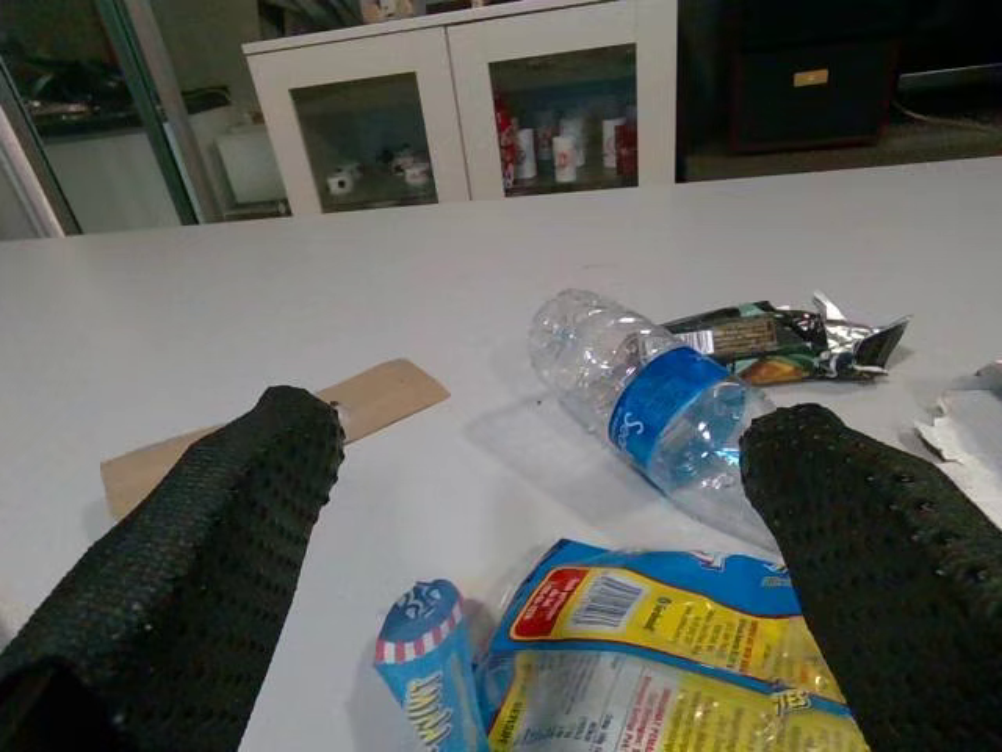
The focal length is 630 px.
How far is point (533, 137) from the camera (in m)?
1.046
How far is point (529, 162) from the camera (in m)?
1.075
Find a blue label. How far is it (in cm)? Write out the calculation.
Position in the image: (652, 392)
Edge pixels: (617, 447), (701, 355)
Size in pixels = sqrt((701 - 617)^2 + (447 - 355)^2) = 125 px
Actual size: about 4.6 cm
Distance = focal length * actual size / size in pixels = 630 * 4.6 / 125 = 23.2 cm
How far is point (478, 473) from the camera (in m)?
0.268
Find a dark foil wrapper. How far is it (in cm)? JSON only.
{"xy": [775, 337], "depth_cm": 28.5}
